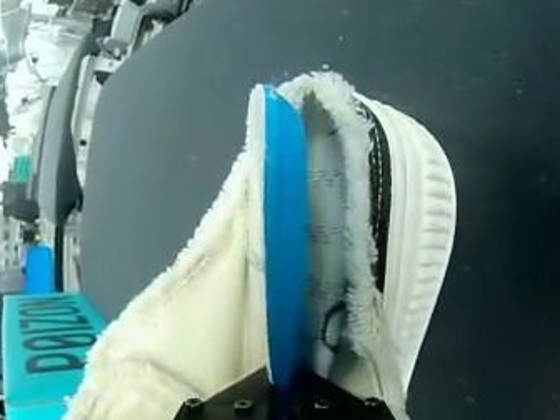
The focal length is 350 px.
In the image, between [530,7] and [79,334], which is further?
[79,334]

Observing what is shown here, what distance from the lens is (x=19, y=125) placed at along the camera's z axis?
372.8cm

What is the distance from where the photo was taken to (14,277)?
146.8cm

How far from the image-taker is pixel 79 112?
103.6 cm

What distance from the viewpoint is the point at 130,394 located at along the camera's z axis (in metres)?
0.100

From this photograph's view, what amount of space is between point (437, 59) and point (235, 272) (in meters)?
0.119

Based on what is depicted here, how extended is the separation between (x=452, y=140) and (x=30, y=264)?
1.455 meters

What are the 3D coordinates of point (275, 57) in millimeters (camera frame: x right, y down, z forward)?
(-3, -95, 205)

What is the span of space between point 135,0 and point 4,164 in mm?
3423

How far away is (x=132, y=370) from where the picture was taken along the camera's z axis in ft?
0.343

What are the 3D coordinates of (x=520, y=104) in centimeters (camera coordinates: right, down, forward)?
(8.7, -4.1, 10.3)

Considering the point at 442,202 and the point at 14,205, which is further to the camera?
the point at 14,205

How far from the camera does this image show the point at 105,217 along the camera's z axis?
0.447 meters

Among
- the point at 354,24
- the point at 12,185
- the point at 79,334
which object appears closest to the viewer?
the point at 354,24

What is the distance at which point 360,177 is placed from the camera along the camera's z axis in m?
0.101

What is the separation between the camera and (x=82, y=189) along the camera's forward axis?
1089 mm

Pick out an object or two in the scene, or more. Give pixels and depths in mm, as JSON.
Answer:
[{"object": "thin blue insole", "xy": [279, 235], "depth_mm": 101}, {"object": "shoe", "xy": [397, 235], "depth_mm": 102}]

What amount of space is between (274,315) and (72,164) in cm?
119.1
